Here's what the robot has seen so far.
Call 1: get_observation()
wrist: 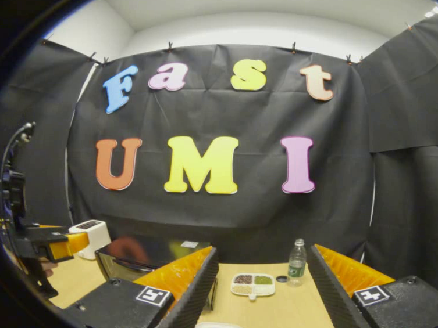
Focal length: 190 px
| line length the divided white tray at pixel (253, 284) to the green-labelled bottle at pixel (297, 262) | 19.2 cm |
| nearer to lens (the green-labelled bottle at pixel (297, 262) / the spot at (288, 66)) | The green-labelled bottle at pixel (297, 262) |
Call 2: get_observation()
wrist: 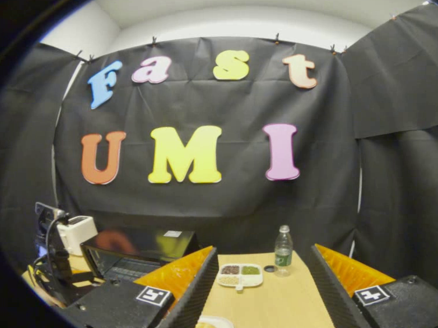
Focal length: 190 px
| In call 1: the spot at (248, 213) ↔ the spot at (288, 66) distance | 100.2 cm |
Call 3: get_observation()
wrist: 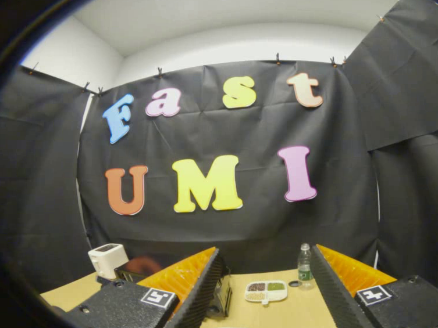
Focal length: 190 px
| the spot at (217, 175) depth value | 95.5 cm |
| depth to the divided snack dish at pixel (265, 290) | 52.5 cm |
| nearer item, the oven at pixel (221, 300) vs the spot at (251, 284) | The oven at pixel (221, 300) |
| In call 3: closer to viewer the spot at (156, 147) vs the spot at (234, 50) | The spot at (156, 147) |
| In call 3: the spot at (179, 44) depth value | 134.4 cm |
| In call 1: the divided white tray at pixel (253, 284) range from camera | 52.9 cm |
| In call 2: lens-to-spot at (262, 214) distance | 82.3 cm |
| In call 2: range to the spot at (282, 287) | 44.8 cm |
